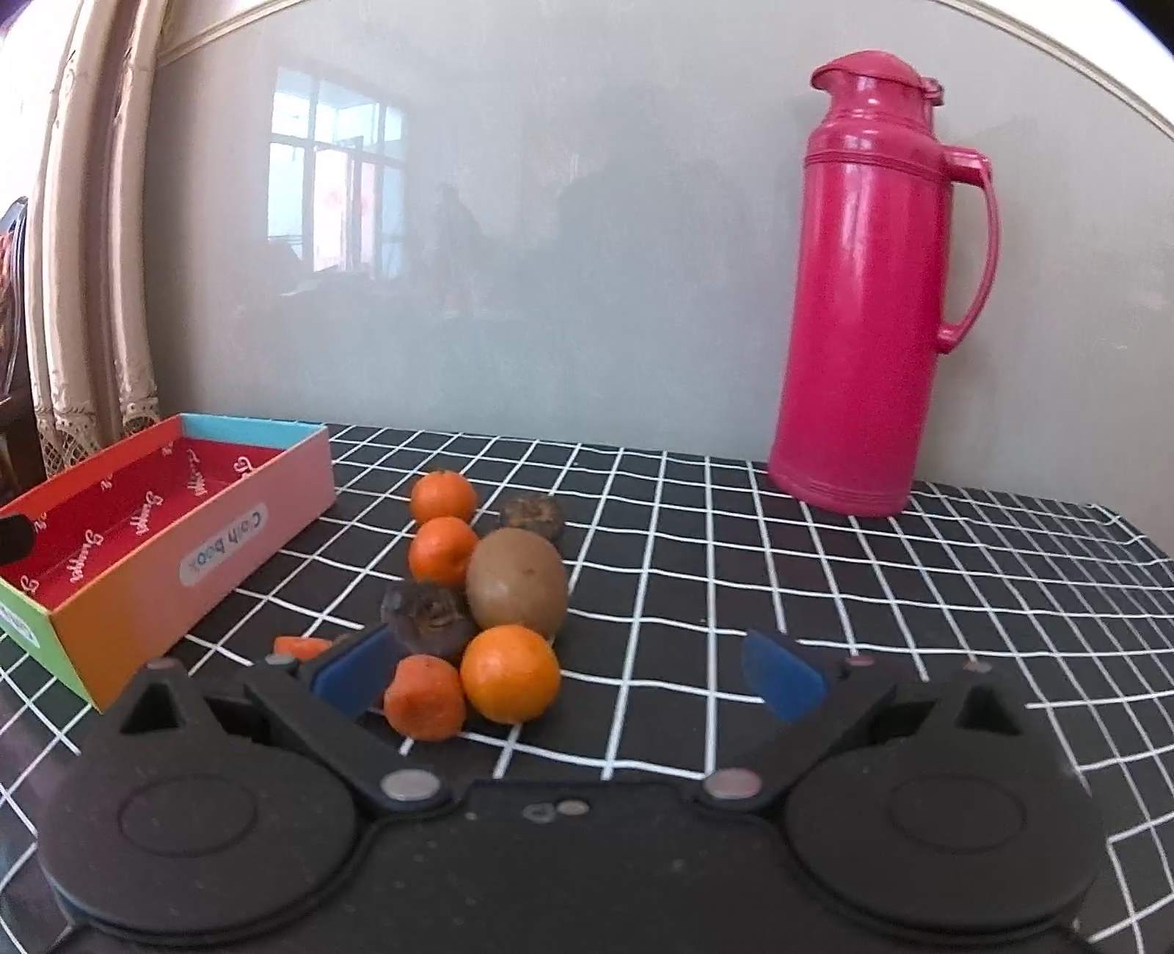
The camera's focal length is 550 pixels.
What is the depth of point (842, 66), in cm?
29.4
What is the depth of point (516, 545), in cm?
25.2
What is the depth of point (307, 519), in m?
0.340
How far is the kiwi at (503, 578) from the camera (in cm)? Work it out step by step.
Actual span: about 4.6 cm
Edges: (466, 574), (566, 587)
Span in pixels = sqrt((566 - 466)^2 + (587 - 574)^2) = 101 px
Depth = focal length * actual span / span in pixels = 550 * 4.6 / 101 = 25.0 cm
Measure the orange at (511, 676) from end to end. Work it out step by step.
Actual span: about 3.9 cm
Edges: (495, 627), (526, 721)
Span in pixels = sqrt((526 - 495)^2 + (721 - 627)^2) = 99 px
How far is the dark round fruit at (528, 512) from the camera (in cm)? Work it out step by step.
Actual span: about 4.0 cm
Edges: (502, 504), (564, 523)
Span in pixels = sqrt((564 - 502)^2 + (523 - 504)^2) = 65 px
Depth = focal length * actual span / span in pixels = 550 * 4.0 / 65 = 33.8 cm
